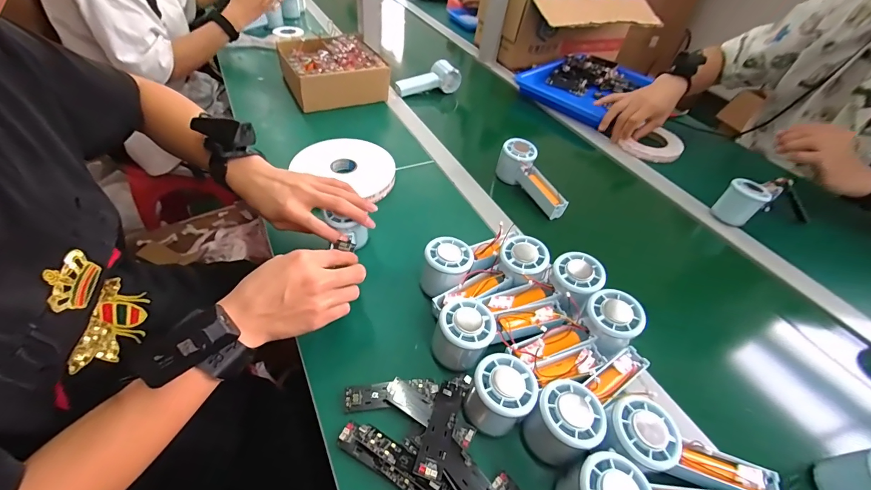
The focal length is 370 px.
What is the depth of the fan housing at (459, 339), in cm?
38.8
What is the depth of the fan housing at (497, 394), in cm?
34.8
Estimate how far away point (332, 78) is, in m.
0.744
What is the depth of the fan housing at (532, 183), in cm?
61.2
